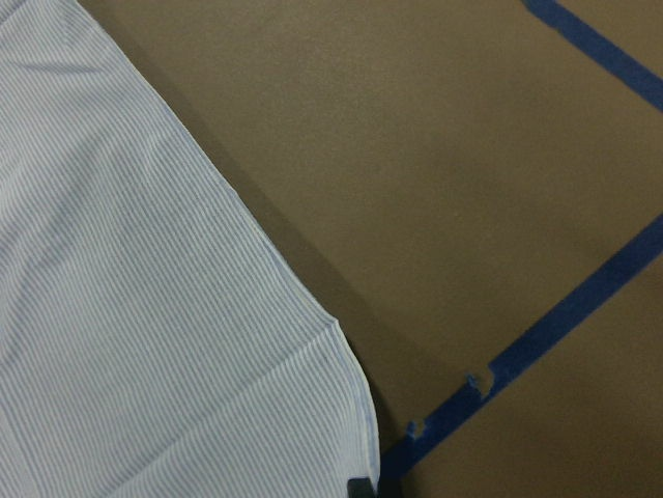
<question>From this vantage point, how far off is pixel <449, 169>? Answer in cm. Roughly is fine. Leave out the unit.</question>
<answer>20</answer>
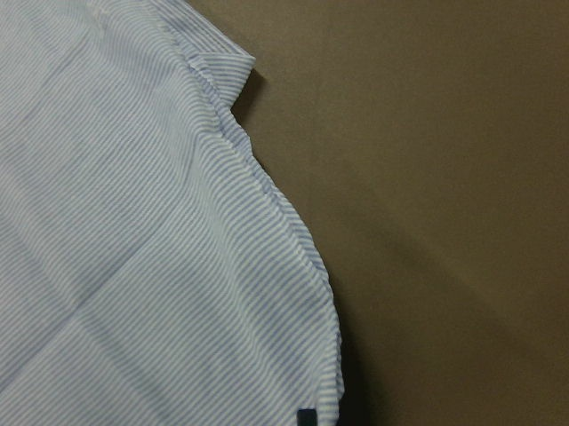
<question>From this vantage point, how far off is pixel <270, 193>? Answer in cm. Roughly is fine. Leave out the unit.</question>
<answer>19</answer>
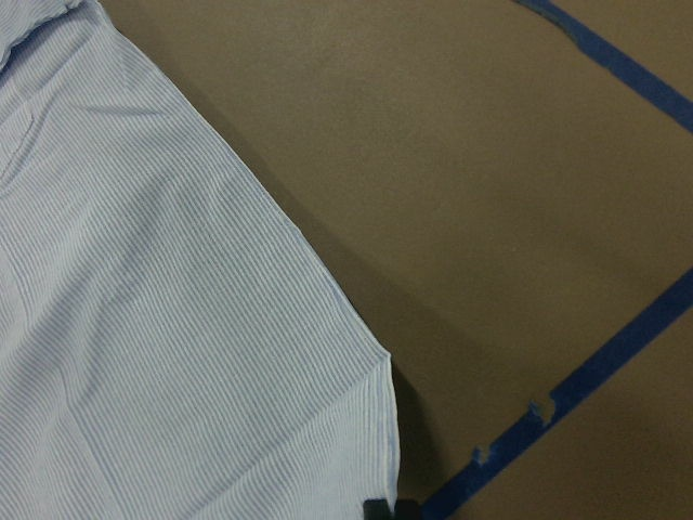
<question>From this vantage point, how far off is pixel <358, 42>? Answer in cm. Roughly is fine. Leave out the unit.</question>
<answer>26</answer>
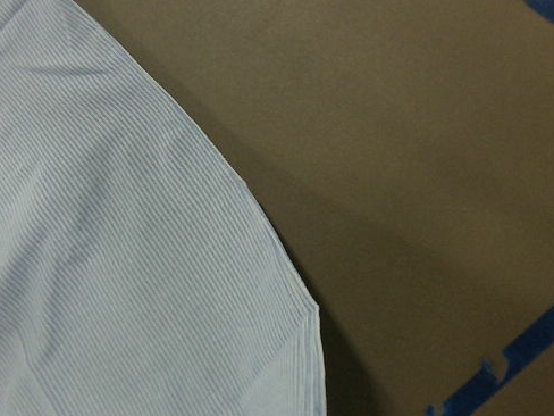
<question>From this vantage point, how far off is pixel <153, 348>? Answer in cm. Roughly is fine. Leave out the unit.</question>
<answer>26</answer>
